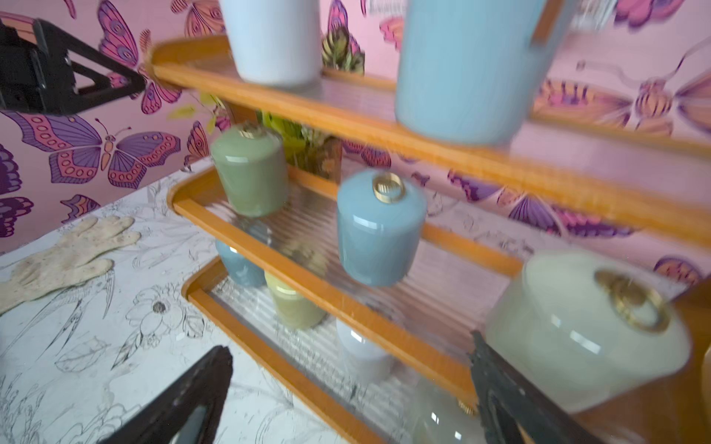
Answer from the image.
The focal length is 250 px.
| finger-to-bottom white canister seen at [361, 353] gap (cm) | 17.8 |
